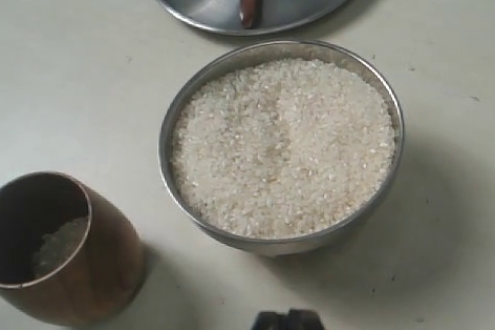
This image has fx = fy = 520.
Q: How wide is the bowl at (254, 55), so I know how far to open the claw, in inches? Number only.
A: 5.4
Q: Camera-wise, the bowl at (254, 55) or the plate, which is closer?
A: bowl
